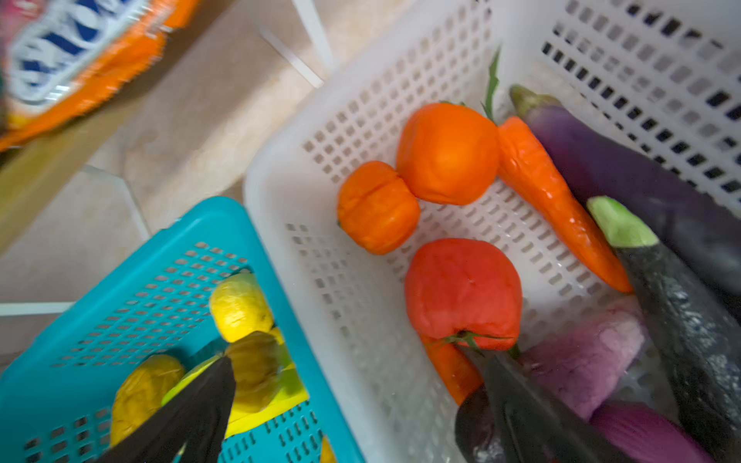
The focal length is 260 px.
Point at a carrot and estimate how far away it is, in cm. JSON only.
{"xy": [461, 378], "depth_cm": 18.5}
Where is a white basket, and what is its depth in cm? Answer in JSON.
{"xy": [639, 65], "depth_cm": 16.0}
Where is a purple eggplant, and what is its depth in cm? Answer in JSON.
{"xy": [600, 168], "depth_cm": 17.3}
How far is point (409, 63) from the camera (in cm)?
18.3
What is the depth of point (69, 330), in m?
0.20
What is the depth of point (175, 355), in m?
0.27
